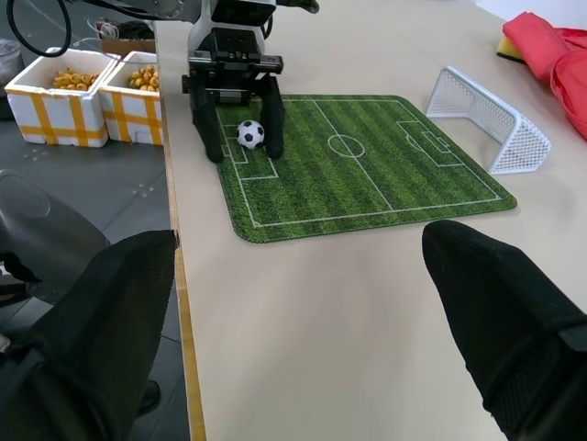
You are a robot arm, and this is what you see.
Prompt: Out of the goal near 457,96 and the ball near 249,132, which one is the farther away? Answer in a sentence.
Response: In this photo, of the goal near 457,96 and the ball near 249,132, the more distant one is the goal.

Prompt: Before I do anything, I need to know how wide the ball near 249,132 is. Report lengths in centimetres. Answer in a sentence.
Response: To fit around the ball near 249,132, the fingers should spread 2.0 centimetres.

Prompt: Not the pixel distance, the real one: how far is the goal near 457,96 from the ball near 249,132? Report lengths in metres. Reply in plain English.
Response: Straight-line distance, the goal near 457,96 to the ball near 249,132: 0.247 metres.

